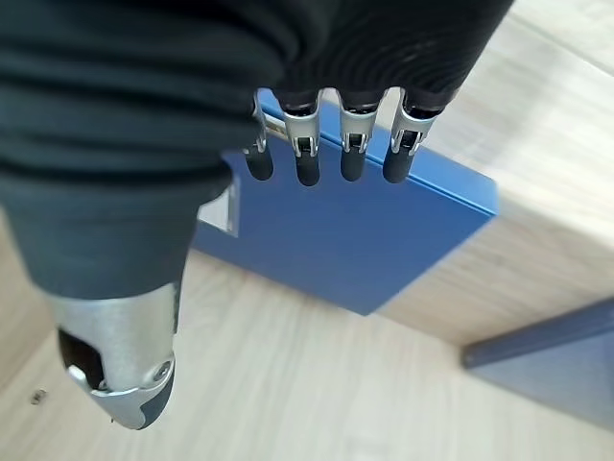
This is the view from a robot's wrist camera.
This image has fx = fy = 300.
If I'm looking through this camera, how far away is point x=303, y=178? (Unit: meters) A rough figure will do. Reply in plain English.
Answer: The range from the camera to point x=303, y=178 is 0.18 meters.
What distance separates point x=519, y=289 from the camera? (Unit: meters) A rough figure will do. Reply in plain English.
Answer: Point x=519, y=289 has a depth from the camera of 0.34 meters.
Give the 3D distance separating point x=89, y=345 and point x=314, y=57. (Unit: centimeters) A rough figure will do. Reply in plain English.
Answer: A straight line from point x=89, y=345 to point x=314, y=57 would be 8 centimeters long.
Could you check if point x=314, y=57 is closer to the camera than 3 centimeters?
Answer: No.
